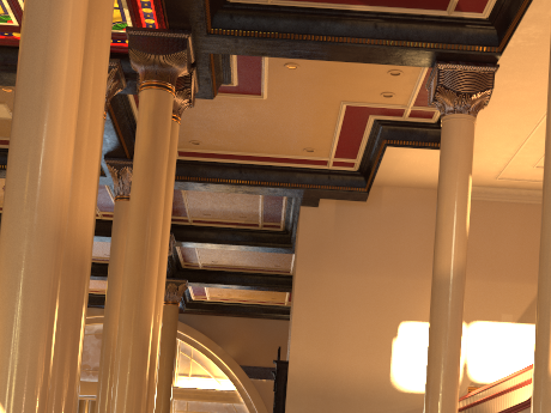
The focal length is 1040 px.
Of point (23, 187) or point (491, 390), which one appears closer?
point (23, 187)

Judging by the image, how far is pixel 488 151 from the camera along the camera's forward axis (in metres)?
15.1

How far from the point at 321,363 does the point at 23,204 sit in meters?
11.0

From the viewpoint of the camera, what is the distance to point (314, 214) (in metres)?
16.8

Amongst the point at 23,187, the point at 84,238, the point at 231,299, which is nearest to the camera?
the point at 23,187

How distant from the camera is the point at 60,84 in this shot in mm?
5860

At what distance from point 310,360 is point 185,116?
14.6 ft

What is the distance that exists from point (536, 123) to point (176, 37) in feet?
17.6

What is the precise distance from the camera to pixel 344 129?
14296 mm

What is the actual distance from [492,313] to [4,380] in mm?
11864

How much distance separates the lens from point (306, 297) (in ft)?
54.0

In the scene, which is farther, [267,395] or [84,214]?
[267,395]

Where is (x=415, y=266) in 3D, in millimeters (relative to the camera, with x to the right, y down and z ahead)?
(2226, 955, 16605)

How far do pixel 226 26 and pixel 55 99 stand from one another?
17.7 feet

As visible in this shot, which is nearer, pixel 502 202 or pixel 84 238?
pixel 84 238

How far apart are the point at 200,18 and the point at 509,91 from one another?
4.28 m

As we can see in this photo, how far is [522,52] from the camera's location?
1196 cm

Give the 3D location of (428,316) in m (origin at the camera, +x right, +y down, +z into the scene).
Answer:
(2.44, 1.73, 16.40)

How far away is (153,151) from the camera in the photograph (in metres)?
10.8

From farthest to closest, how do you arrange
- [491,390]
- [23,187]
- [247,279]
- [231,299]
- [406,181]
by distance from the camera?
[231,299] → [247,279] → [406,181] → [491,390] → [23,187]

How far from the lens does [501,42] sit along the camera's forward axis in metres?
10.9

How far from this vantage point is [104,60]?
6.88 m

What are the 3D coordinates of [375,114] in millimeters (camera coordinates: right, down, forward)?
(1258, -1138, 13692)
